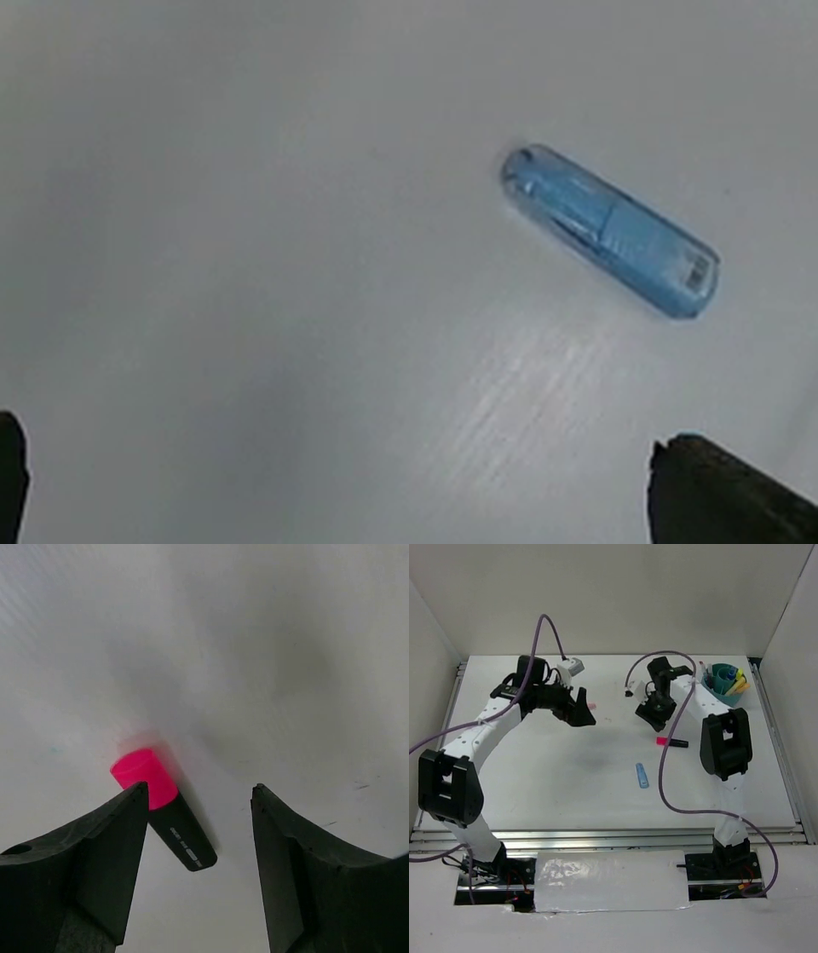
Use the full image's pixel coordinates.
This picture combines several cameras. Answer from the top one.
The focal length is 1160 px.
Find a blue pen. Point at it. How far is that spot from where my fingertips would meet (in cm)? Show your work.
Where the fingertips would meet: at (329, 452), depth ≈ 14.9 cm
Blue pen: at (610, 230), depth ≈ 38.1 cm
Ahead = object depth - fingertip depth = 38.1 - 14.9 = 23.2 cm
Right of the fingertips ≈ 8.3 cm
Down from the fingertips ≈ -4.7 cm
Straight-line distance = √(ahead² + right² + down²) = √(23.2² + 8.3² + (-4.7)²) = 25.1 cm
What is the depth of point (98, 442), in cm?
32.1
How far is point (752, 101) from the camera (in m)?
0.42
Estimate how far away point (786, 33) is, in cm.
43.4
